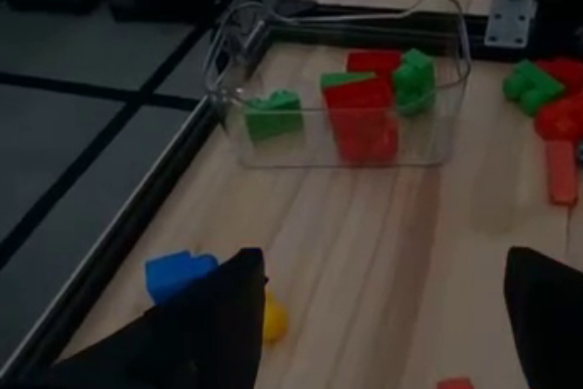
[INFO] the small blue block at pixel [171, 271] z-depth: 45.2 cm
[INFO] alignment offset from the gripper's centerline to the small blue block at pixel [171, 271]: 15.6 cm to the left, 16.8 cm down
